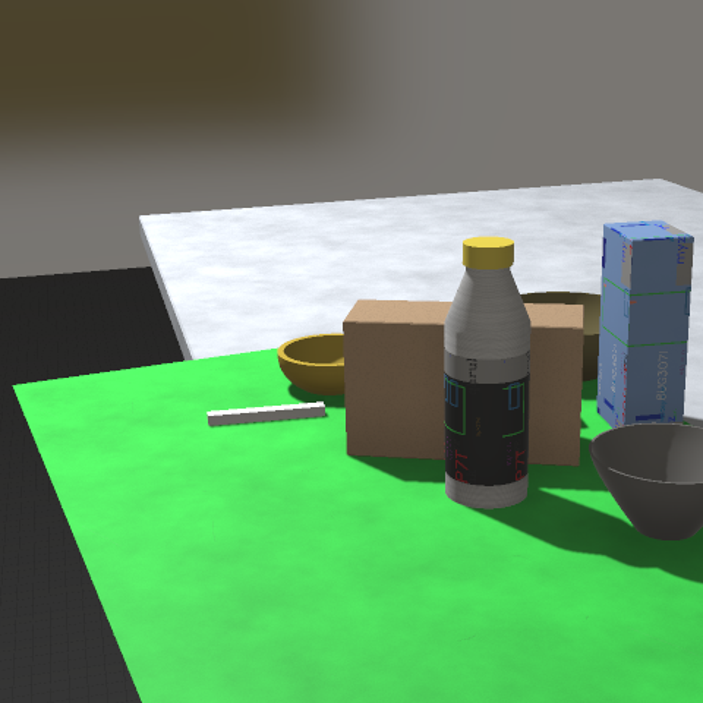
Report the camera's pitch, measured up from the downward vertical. Roughly 72°.
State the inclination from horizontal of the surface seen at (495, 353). Roughly 90°.
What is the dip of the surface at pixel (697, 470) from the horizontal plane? Roughly 59°.
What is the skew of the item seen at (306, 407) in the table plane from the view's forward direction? Roughly 81°.
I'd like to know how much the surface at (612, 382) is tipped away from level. Roughly 90°.
